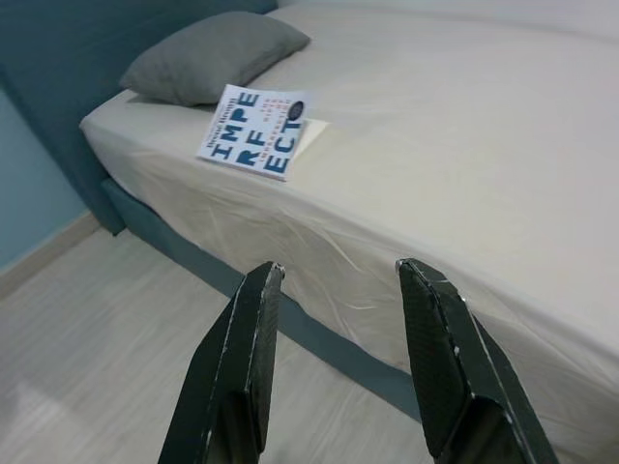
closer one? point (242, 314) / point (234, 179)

point (242, 314)

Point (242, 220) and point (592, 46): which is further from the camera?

point (592, 46)

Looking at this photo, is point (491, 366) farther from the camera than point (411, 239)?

no

